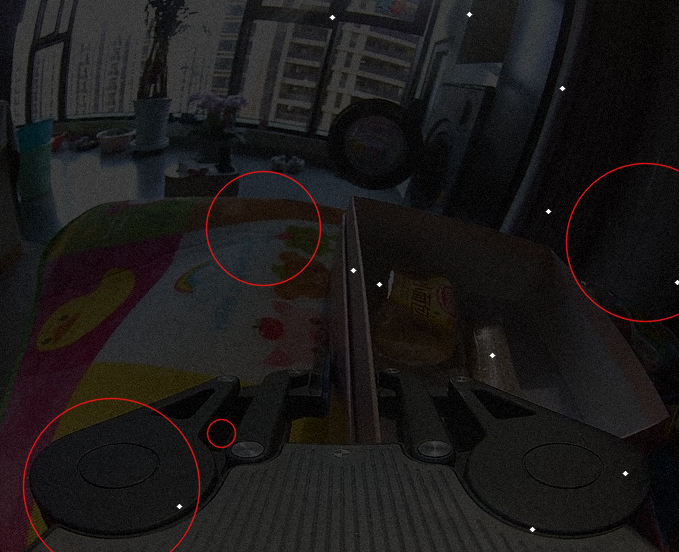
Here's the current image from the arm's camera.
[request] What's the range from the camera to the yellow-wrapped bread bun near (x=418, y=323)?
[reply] About 17.9 cm.
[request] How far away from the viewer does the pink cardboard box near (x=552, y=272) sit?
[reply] About 24.5 cm.
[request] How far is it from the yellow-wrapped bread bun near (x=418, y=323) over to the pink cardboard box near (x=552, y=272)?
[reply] About 16.7 cm.
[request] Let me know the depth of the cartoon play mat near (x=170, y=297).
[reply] About 20.6 cm.
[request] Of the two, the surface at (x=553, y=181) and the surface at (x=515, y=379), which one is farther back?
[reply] The surface at (x=553, y=181).
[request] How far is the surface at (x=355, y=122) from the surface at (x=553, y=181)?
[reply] About 112.3 cm.
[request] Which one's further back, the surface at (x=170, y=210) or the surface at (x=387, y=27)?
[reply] The surface at (x=387, y=27).
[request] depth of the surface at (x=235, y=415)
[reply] About 8.0 cm.
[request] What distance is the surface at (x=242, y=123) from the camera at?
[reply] About 221.9 cm.
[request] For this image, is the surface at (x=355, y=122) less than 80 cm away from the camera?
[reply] No.
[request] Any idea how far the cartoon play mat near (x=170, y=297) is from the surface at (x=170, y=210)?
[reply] About 18.4 cm.
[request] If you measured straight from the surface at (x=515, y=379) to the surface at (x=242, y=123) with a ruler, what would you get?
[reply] About 257.5 cm.
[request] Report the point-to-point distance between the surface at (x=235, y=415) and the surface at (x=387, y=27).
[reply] About 241.3 cm.
